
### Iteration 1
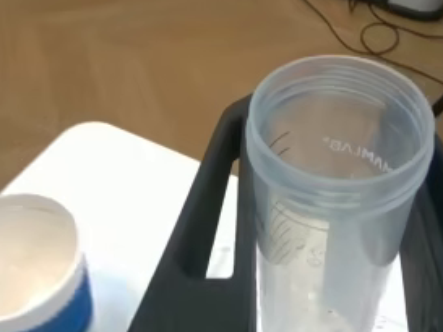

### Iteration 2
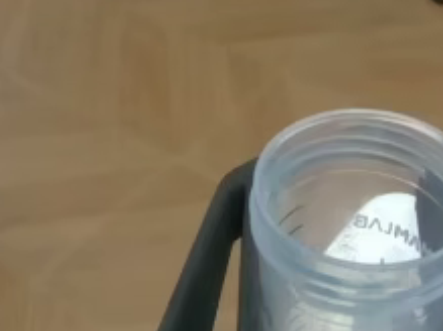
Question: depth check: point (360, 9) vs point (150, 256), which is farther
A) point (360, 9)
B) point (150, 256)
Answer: A) point (360, 9)

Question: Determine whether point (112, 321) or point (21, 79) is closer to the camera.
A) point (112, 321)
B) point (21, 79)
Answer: A) point (112, 321)

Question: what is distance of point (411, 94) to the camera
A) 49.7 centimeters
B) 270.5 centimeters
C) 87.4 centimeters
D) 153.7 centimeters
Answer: D) 153.7 centimeters

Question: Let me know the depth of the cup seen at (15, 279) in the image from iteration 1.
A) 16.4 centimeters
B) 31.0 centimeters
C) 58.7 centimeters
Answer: B) 31.0 centimeters

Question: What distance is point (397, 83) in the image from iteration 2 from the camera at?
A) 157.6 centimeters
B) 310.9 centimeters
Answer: A) 157.6 centimeters

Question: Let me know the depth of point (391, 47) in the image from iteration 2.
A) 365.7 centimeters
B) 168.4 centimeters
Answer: B) 168.4 centimeters

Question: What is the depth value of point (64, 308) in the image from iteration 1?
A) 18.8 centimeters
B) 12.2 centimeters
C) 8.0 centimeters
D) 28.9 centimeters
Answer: D) 28.9 centimeters

